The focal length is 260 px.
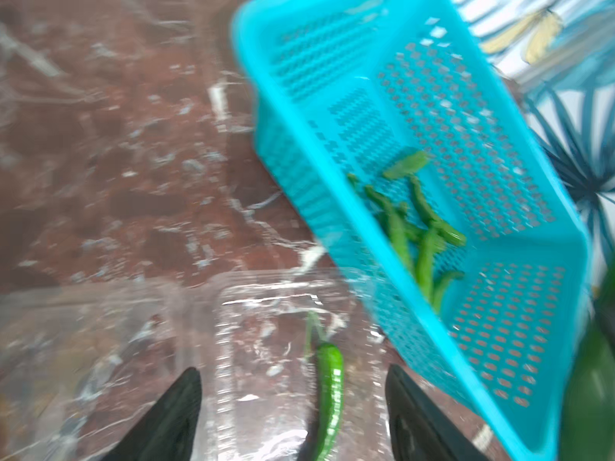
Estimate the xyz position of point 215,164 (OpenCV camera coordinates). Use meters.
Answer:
(-0.083, -0.056, 0.228)

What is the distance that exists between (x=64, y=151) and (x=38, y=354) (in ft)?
0.421

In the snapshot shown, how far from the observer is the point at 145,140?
0.668 feet

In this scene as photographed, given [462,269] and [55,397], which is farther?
[462,269]

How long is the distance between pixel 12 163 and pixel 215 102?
0.502 feet

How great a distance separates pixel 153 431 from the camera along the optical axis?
0.063 m

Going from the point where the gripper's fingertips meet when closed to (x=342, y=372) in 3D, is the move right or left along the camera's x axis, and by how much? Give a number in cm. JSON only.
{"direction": "right", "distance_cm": 3.5}

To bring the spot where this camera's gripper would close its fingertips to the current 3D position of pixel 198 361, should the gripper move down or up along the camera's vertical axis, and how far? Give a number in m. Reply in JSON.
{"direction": "down", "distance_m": 0.043}

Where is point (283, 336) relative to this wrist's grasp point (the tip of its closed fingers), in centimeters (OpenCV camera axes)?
(-1.6, 3.7, 13.2)

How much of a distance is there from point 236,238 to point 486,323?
0.910 ft

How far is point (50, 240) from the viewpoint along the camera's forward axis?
0.533 ft

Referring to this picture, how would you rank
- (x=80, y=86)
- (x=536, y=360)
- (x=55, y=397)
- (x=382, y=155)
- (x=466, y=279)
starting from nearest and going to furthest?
(x=55, y=397) < (x=80, y=86) < (x=536, y=360) < (x=382, y=155) < (x=466, y=279)

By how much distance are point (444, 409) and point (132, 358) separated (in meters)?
0.319

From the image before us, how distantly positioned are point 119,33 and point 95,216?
0.500 feet

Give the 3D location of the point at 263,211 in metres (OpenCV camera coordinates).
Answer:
(-0.042, -0.017, 0.241)

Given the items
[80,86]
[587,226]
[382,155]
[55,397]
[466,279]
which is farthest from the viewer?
[587,226]

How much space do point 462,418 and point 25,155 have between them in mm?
470

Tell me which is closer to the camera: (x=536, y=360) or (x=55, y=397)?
(x=55, y=397)

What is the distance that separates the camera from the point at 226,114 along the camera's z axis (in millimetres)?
243

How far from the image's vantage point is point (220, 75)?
0.813ft

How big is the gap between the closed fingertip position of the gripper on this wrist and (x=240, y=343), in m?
0.129

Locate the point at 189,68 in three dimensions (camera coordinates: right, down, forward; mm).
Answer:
(-110, -141, 234)

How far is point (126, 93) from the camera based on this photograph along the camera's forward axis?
203 millimetres

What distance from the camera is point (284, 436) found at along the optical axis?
0.211 meters

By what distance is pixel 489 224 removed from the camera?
35.6 cm

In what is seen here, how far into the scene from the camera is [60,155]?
0.174 m

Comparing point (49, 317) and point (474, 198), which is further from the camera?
point (474, 198)
